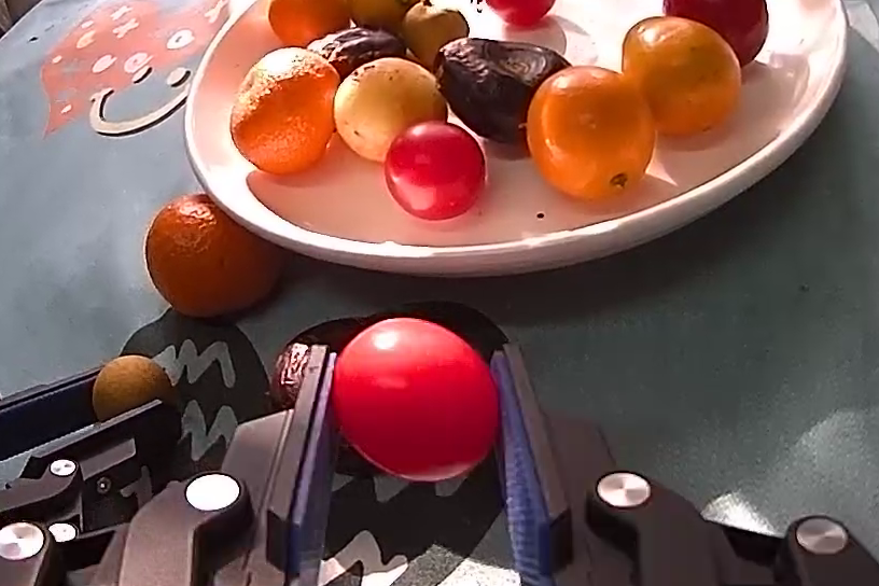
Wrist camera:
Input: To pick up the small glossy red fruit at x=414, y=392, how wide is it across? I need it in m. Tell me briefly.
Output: Close to 0.031m.
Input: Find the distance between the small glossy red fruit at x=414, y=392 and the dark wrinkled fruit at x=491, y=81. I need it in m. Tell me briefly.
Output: Just about 0.123m.
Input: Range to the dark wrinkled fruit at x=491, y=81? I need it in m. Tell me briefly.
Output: 0.205m.
